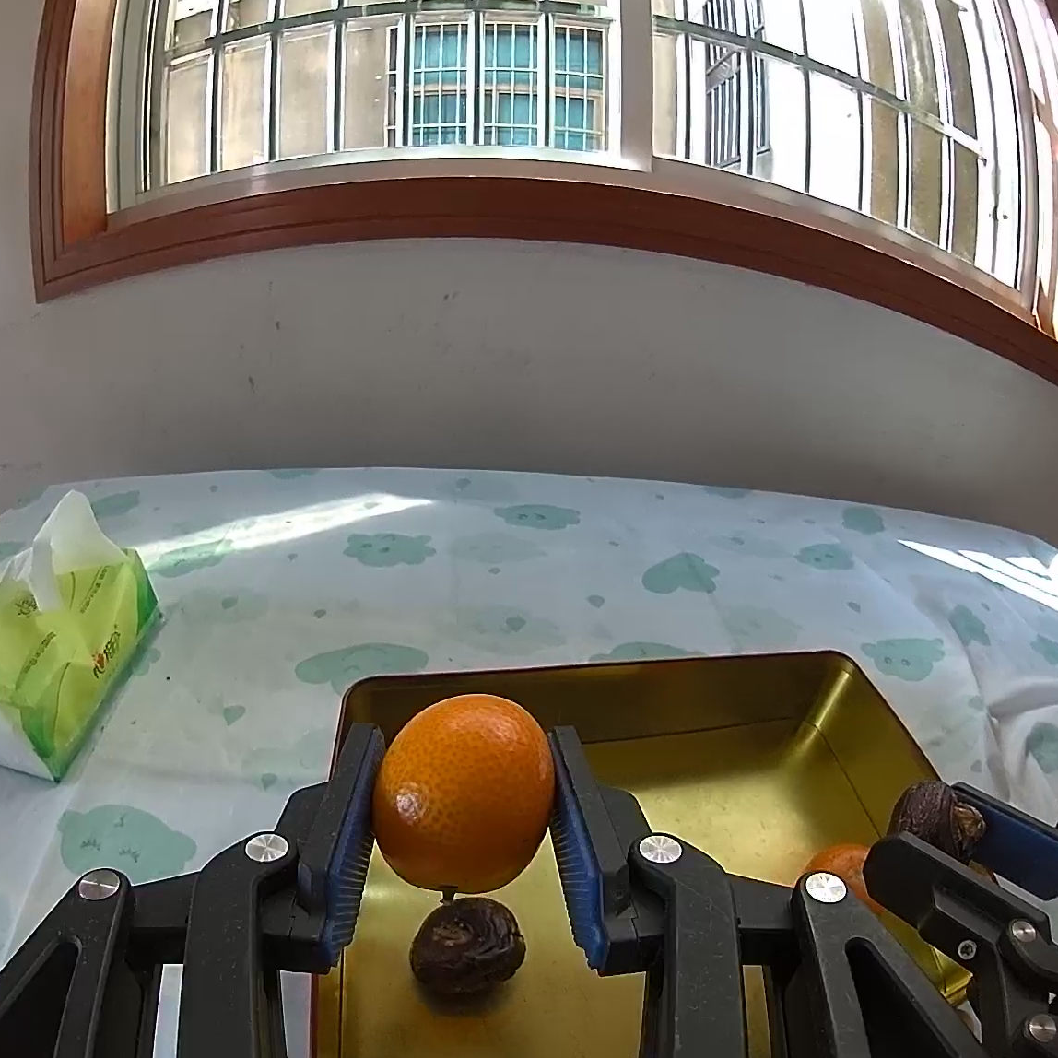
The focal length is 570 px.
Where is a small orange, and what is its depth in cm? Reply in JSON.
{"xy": [465, 781], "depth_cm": 9.3}
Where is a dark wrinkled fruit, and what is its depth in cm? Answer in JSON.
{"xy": [470, 944], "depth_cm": 14.8}
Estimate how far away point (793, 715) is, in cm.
24.7
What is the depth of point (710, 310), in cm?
50.2
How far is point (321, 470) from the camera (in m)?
0.507
